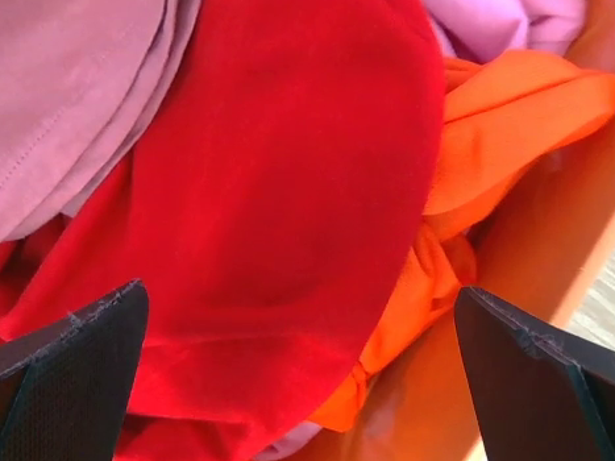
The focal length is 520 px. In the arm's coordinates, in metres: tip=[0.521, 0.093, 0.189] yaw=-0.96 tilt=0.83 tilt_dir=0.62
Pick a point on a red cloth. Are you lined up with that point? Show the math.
Red cloth: at (261, 210)
Spot straight below the gripper: (307, 283)
Gap right in the picture ~ -0.016 m
Gap up in the picture ~ 0.024 m
Picture right, in the arm's axes = (cos(yaw), sin(yaw)) = (cos(-0.96), sin(-0.96)) = (0.574, -0.819)
Picture up, in the arm's axes = (-sin(yaw), cos(yaw)) = (0.819, 0.574)
Move = gap right * picture right + gap up * picture up = -0.016 * (0.574, -0.819) + 0.024 * (0.819, 0.574) = (0.010, 0.027) m
New position = tip + move = (0.521, 0.093) + (0.010, 0.027) = (0.531, 0.120) m
Length of the move = sqrt(0.010**2 + 0.027**2) = 0.029 m
Lined up (within 0.02 m)? 0.029 >= 0.02, so no
